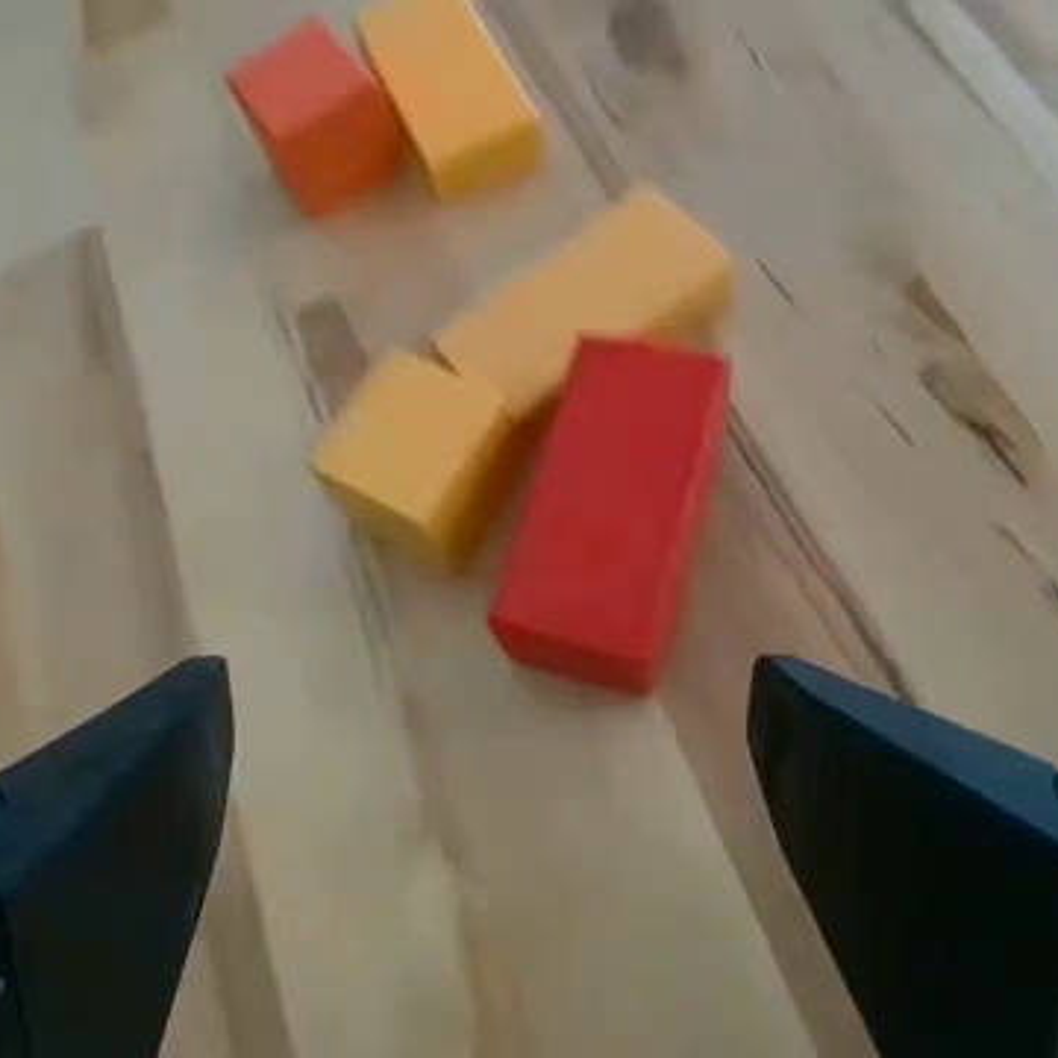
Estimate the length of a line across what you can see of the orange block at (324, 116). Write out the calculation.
True size ≈ 3.0 cm
Endpoints: (266, 152), (377, 85)
Size in pixels = √((377 − 266)² + (152 − 85)²) = 130 px
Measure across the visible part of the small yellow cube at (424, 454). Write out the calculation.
True size ≈ 3.7 cm
Endpoints: (342, 409), (502, 497)
Size in pixels = √((502 − 342)² + (497 − 409)²) = 183 px
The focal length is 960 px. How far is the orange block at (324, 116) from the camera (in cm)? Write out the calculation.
Distance = focal length × true size ÷ size in pixels = 960 × 3.0 ÷ 130 = 22.2 cm
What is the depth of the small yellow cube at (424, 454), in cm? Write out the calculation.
Distance = focal length × true size ÷ size in pixels = 960 × 3.7 ÷ 183 = 19.4 cm
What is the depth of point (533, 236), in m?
0.231
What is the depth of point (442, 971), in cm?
17.7
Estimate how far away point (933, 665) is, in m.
0.175
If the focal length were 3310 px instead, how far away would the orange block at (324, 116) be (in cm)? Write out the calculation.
Distance = focal length × true size ÷ size in pixels = 3310 × 3.0 ÷ 130 = 76.4 cm
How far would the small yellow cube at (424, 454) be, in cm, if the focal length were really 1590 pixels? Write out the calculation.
Distance = focal length × true size ÷ size in pixels = 1590 × 3.7 ÷ 183 = 32.1 cm
